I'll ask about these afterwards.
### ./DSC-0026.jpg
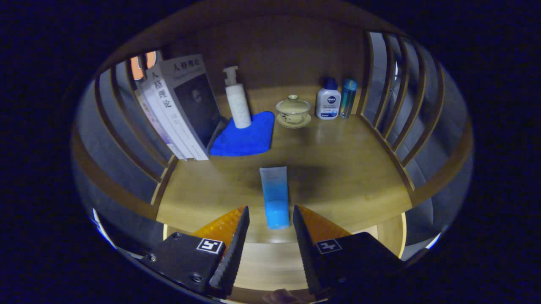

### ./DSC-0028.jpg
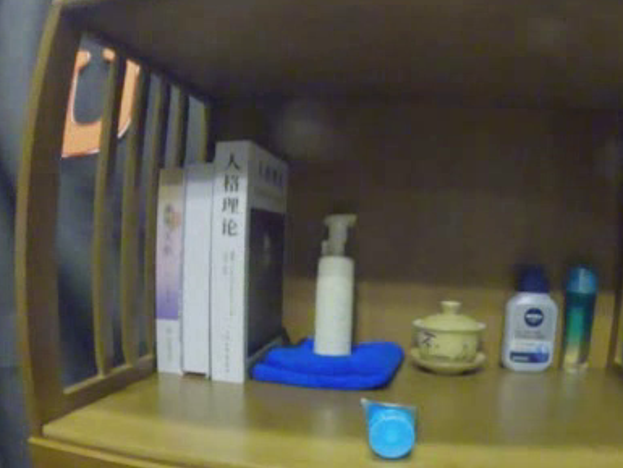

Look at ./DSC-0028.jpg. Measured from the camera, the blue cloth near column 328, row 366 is 48.7 centimetres away.
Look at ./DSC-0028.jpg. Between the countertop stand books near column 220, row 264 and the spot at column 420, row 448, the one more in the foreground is the spot at column 420, row 448.
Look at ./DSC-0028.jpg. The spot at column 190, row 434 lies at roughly 34.3 centimetres from the camera.
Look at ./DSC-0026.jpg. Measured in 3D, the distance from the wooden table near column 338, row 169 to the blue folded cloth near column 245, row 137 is 19.9 centimetres.
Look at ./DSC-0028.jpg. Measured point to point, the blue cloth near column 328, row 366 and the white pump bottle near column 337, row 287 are 12.1 centimetres apart.
